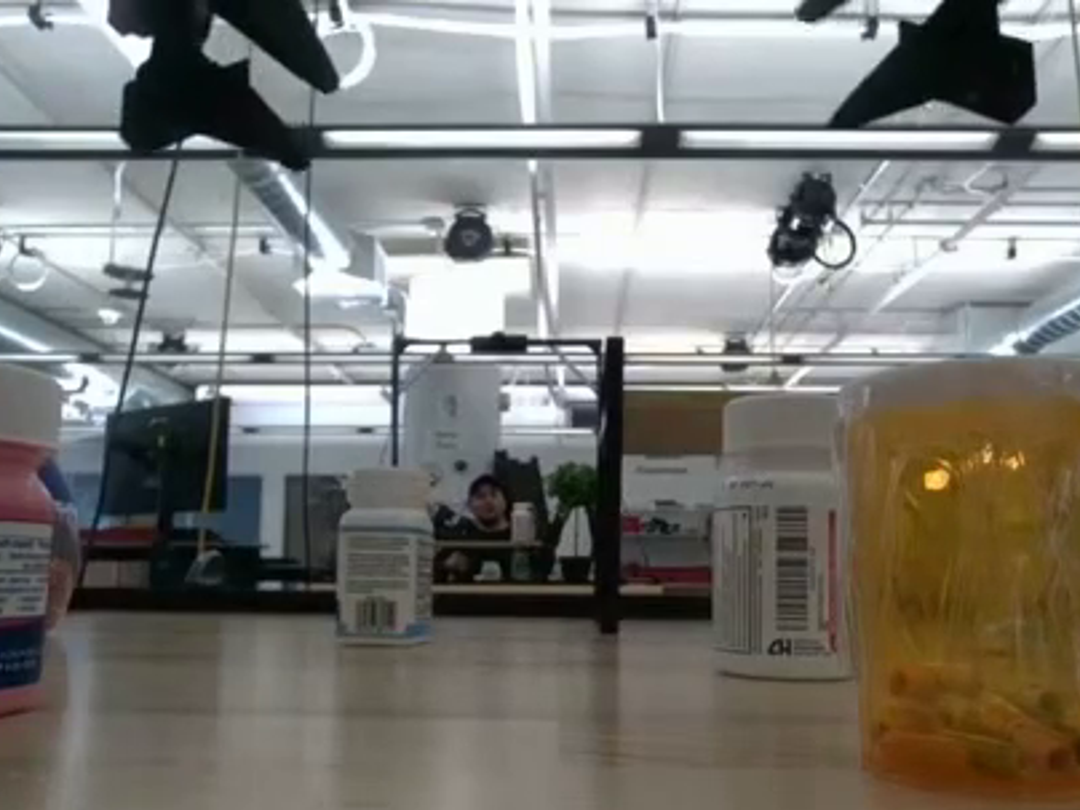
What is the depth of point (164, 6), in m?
0.41
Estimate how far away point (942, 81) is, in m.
0.40
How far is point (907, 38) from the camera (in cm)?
41.9
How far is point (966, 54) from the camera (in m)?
0.40
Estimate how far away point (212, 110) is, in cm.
43.4
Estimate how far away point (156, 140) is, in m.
0.48
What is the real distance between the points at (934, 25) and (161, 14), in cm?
36.9
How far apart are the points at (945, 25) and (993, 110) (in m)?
0.05
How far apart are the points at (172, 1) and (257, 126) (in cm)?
6.3
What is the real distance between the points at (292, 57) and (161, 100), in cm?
8.5
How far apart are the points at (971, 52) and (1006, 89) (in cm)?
3.3
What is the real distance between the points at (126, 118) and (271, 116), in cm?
7.6
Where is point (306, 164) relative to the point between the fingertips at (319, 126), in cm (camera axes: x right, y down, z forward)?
-1.2, 1.1, 1.9
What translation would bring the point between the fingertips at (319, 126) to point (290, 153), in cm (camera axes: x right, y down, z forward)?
-1.9, 0.7, 1.7
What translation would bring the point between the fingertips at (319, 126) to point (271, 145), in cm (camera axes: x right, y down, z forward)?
-2.8, 0.4, 1.3
